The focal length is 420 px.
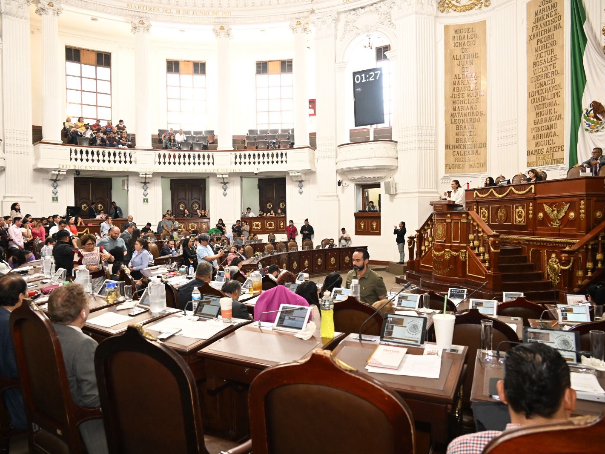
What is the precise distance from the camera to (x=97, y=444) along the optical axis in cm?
245

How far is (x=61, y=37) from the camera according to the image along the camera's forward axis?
697 inches

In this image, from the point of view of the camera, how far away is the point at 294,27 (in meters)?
17.1

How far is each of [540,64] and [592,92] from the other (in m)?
2.11

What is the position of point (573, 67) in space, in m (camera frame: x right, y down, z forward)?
(7.22, -4.24, 11.09)

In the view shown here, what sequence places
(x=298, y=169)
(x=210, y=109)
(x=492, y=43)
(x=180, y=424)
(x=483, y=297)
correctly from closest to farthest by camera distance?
(x=180, y=424)
(x=483, y=297)
(x=492, y=43)
(x=298, y=169)
(x=210, y=109)

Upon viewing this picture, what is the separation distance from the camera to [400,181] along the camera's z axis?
15286 millimetres

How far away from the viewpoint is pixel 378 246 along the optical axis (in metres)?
15.9

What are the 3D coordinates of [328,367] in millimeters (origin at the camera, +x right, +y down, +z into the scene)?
(89, 483, 1425)

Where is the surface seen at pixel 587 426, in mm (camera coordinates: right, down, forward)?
(690, 482, 1006)

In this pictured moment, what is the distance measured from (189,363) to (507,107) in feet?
45.0

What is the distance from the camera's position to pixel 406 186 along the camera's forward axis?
1504 centimetres

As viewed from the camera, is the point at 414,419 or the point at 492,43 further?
the point at 492,43

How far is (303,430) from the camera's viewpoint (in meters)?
1.53

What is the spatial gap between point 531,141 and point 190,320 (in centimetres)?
1253

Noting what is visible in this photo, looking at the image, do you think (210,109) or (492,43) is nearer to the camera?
(492,43)

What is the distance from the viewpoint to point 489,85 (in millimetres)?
13968

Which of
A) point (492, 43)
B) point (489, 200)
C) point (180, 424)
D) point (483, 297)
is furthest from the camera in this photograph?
point (492, 43)

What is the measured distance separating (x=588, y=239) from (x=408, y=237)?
549cm

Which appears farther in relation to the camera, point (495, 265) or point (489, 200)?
point (489, 200)

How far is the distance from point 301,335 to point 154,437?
1261 mm

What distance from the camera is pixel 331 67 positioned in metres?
16.5

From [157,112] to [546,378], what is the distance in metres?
20.3
